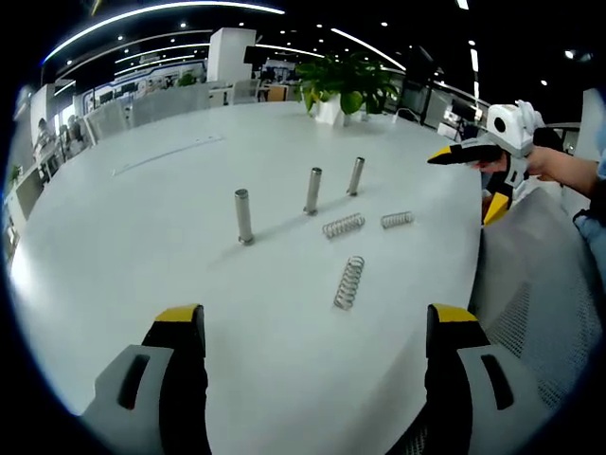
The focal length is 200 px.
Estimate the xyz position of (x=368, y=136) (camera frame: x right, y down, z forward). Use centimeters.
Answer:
(19.9, -28.8, 62.0)

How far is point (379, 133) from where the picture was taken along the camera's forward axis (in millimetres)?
710

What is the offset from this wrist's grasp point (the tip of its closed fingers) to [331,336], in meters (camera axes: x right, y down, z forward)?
(0.013, 0.029, 0.018)

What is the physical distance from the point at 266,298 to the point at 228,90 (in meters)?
3.225

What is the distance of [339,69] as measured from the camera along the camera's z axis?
49.7 cm

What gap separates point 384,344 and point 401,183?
0.309 metres

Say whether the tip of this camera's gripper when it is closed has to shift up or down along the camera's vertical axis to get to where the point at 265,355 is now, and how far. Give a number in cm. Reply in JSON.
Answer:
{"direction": "down", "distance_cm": 3.6}

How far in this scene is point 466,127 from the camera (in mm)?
3520

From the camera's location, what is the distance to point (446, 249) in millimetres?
225

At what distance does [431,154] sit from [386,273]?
65.0 centimetres

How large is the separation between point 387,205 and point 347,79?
0.474m

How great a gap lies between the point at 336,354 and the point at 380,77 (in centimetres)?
72.2

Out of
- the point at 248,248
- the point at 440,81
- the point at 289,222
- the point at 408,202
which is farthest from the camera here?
the point at 440,81

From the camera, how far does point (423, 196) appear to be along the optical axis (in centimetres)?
33.4

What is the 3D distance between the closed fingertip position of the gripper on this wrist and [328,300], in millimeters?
46

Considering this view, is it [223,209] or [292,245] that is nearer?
[292,245]

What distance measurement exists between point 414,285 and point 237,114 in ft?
2.750

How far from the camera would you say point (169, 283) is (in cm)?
14.3

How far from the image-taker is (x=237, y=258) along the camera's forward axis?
0.180 meters

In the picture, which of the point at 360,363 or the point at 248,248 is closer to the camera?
the point at 360,363

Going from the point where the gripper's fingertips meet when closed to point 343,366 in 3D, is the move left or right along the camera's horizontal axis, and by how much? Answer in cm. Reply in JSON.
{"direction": "right", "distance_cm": 2.0}

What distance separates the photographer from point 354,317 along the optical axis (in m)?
0.148

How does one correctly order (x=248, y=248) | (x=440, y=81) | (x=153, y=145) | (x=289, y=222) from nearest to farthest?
(x=248, y=248) → (x=289, y=222) → (x=153, y=145) → (x=440, y=81)

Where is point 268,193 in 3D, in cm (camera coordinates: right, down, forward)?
(-5.7, -3.8, 27.0)

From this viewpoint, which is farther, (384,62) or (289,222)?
(384,62)

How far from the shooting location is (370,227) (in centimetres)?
24.0

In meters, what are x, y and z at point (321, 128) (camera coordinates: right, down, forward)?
(0.037, -0.307, 0.610)
